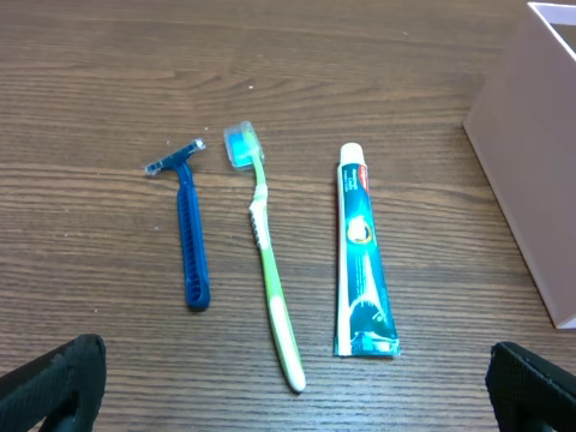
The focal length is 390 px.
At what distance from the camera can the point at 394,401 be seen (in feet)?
0.63

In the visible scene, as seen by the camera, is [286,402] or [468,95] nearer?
[286,402]

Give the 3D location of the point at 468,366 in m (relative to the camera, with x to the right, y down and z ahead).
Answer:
(0.097, 0.081, 0.204)

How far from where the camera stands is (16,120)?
299 millimetres

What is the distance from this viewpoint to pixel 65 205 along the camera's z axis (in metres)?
0.25

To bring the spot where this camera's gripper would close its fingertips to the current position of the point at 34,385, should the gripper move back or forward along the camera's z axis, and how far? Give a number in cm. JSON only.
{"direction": "back", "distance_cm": 2.3}

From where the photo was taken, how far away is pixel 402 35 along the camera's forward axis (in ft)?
1.39

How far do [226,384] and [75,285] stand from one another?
0.10 metres

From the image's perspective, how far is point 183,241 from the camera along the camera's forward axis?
0.781 feet

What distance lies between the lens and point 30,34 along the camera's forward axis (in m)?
0.37

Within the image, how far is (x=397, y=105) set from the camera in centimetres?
34.3

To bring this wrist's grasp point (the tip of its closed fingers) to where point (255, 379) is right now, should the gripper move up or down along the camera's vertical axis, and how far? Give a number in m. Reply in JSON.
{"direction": "down", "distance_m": 0.048}

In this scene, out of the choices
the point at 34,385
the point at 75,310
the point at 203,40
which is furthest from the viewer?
the point at 203,40

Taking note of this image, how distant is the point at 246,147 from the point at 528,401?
9.58 inches

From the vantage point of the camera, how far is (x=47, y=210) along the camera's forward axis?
0.821ft

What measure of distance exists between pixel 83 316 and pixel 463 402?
0.20 metres

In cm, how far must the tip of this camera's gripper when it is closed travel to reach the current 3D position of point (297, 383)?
10.6

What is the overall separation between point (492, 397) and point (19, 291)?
0.23 meters

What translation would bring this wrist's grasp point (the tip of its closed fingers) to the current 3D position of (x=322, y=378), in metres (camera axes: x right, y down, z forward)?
(0.015, 0.048, 0.101)

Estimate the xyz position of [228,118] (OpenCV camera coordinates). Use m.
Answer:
(-0.047, -0.079, 0.316)

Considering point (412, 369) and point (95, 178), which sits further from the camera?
point (95, 178)

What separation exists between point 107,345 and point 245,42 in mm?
308

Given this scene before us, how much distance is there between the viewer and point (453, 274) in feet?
0.78

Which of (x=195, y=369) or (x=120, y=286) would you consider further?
(x=120, y=286)

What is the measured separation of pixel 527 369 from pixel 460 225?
199 millimetres

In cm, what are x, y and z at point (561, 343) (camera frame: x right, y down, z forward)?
(15.6, 7.3, 21.4)

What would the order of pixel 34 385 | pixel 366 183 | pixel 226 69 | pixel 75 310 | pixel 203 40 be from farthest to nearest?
pixel 203 40 > pixel 226 69 > pixel 366 183 > pixel 75 310 > pixel 34 385
